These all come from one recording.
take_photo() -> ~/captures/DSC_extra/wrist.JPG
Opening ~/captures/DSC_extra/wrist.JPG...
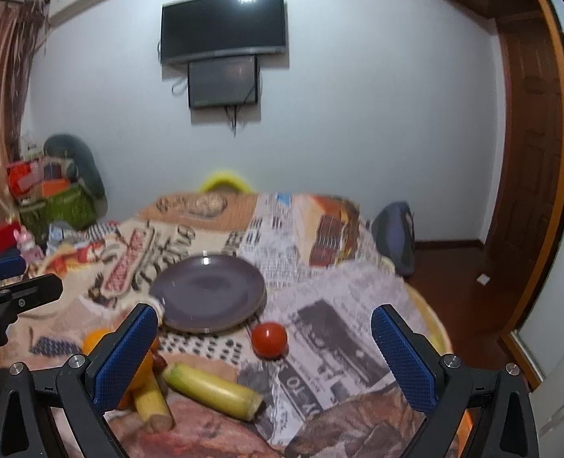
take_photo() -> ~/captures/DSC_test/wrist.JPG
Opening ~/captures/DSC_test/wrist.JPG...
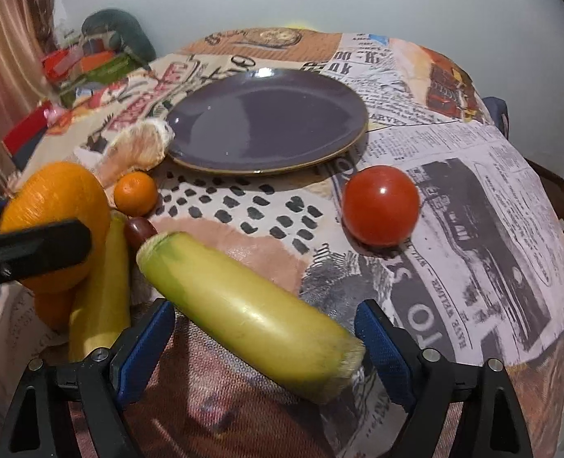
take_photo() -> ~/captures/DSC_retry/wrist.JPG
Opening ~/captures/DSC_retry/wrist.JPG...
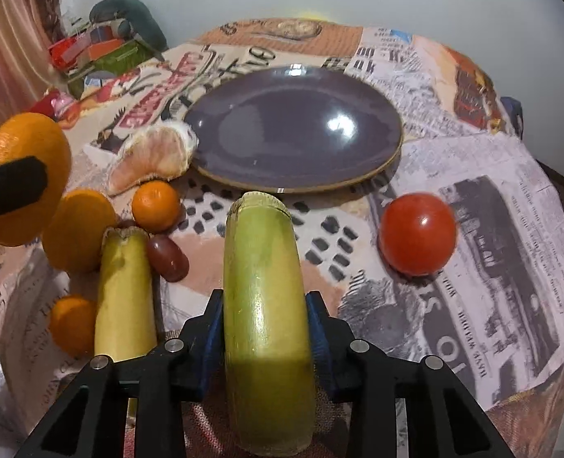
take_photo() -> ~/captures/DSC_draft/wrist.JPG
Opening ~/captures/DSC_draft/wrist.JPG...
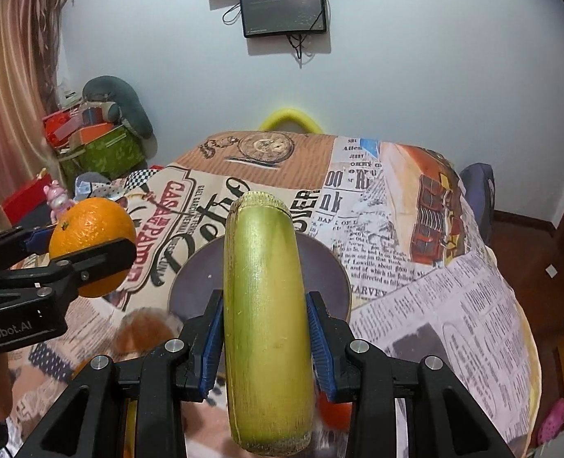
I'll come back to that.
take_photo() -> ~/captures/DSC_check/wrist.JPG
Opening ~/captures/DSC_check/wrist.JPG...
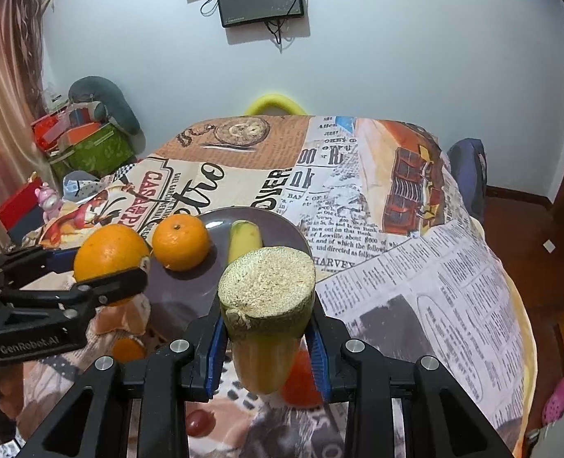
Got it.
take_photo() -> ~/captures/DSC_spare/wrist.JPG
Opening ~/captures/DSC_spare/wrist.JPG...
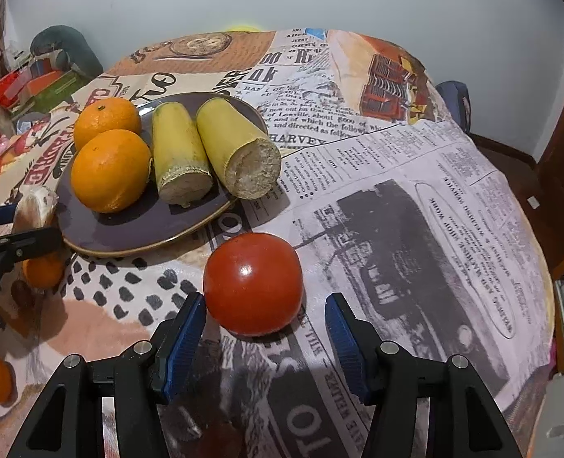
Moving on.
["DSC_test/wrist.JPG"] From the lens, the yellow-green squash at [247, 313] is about 0.3 feet away.
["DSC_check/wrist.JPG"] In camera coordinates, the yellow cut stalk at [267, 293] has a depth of 0.3 feet.
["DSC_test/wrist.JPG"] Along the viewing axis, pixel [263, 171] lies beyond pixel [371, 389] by 0.2 feet.
